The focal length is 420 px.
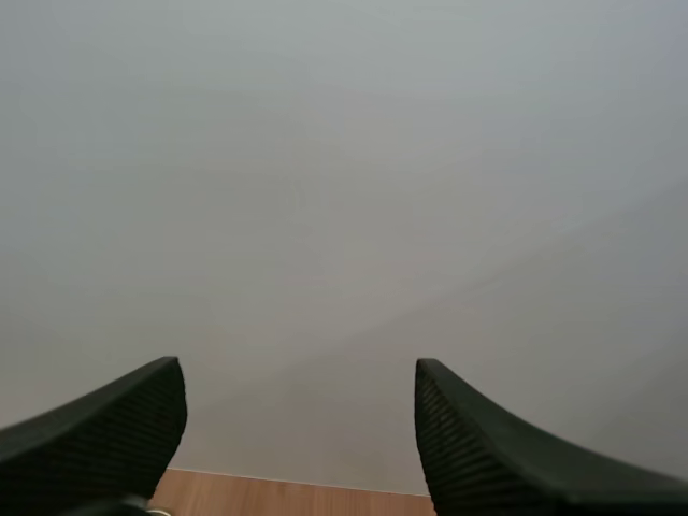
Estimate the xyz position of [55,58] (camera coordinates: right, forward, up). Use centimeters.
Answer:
(-21.0, 29.8, 14.7)

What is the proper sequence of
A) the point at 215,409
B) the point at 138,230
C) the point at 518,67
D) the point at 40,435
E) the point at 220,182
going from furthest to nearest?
the point at 215,409 > the point at 138,230 > the point at 220,182 > the point at 518,67 > the point at 40,435

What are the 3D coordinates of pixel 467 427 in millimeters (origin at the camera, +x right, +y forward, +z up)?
(22, 77, -31)

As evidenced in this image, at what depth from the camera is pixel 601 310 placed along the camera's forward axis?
0.384 m

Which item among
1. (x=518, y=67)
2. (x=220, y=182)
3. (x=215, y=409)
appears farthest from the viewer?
(x=215, y=409)

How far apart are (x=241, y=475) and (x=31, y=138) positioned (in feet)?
1.723

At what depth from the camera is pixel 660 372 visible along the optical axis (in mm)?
422

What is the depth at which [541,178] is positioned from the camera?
0.319m

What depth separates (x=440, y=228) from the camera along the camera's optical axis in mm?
351

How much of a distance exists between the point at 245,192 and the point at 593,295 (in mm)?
322

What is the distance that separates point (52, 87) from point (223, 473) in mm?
557

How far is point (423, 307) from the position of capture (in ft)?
1.319

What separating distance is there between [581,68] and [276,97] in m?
0.208

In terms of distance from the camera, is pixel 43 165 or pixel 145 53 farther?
pixel 43 165

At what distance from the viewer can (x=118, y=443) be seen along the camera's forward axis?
0.277 feet

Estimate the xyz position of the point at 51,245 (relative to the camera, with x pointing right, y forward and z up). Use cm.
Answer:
(-29.0, 40.4, 1.6)

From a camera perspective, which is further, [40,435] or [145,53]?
[145,53]

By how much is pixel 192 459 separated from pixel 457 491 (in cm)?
64.1

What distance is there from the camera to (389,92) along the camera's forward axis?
293mm

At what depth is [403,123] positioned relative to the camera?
304 millimetres

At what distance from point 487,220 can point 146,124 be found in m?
0.282

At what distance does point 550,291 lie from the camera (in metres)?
0.378

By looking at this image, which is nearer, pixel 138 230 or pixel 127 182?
pixel 127 182
